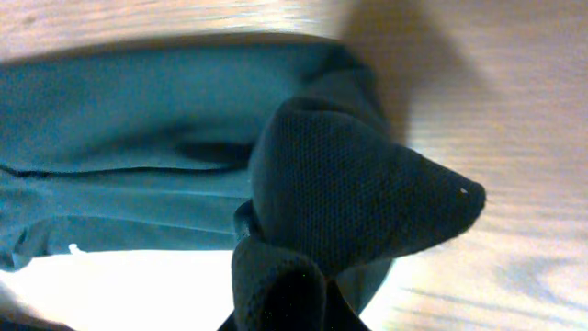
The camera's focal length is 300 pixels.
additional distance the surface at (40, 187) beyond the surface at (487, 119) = 83 mm
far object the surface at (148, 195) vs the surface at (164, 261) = the surface at (164, 261)
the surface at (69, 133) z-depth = 217 mm
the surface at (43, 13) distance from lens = 190 mm
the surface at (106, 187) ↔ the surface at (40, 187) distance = 63 mm
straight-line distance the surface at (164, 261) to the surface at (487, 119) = 279 mm
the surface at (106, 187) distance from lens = 230 mm
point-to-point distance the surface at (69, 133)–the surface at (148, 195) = 71 mm
